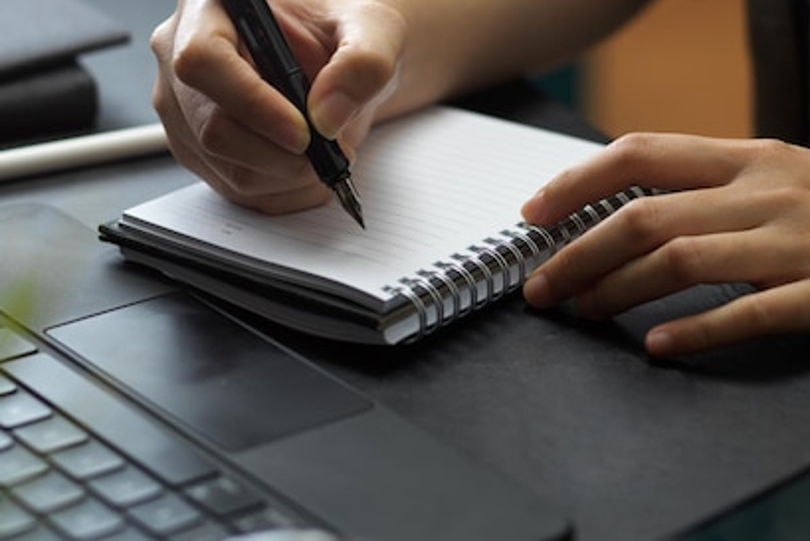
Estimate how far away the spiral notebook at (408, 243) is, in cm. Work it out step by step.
Edge pixels: (103, 237), (646, 192)
Physical span ≈ 15.3 cm
Span in the image = √((646 − 103)² + (237 − 192)²) = 545 px
Focal length ≈ 2540 px
Distance from the camera = focal length × physical span / span in the image = 2540 × 15.3 / 545 = 71.3 cm
